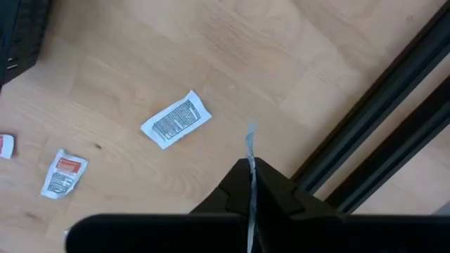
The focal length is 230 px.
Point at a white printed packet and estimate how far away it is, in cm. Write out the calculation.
Pixel: (67, 167)
Opposite edges: (49, 169), (75, 183)
Apparent size = sqrt((75 - 49)^2 + (183 - 169)^2) = 30 px
Physical size: about 3.0 cm
Distance from the camera = focal length * physical size / apparent size = 230 * 3.0 / 30 = 23.0 cm
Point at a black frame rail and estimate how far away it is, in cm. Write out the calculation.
Pixel: (427, 49)
Opposite edges: (369, 90), (392, 110)
Apparent size = sqrt((392 - 369)^2 + (110 - 90)^2) = 30 px
Physical size: about 2.6 cm
Distance from the camera = focal length * physical size / apparent size = 230 * 2.6 / 30 = 19.9 cm
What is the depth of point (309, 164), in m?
0.232
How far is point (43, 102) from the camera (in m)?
0.206
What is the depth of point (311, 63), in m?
0.200
